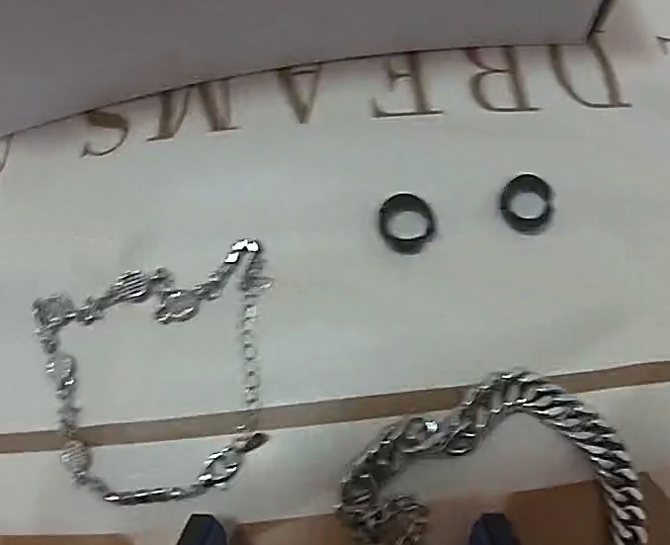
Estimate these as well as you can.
How far into the scene is the spot at pixel (228, 421), counting from the camera?
[A] 8.0 centimeters
[B] 12.8 centimeters
Answer: B
Does the spot at pixel (232, 108) appear deeper in the image than the spot at pixel (604, 352)?
[A] No
[B] Yes
Answer: B
Can you tell how far the spot at pixel (239, 17) is from the camera?
[A] 13.6 centimeters
[B] 21.6 centimeters
Answer: A
The spot at pixel (56, 227) is how far from the camera?
[A] 66.8 centimeters
[B] 14.7 centimeters
[C] 31.4 centimeters
Answer: B
what is distance of the spot at pixel (141, 230) to the camera
[A] 8.0 centimeters
[B] 4.4 centimeters
[C] 14.5 centimeters
Answer: C
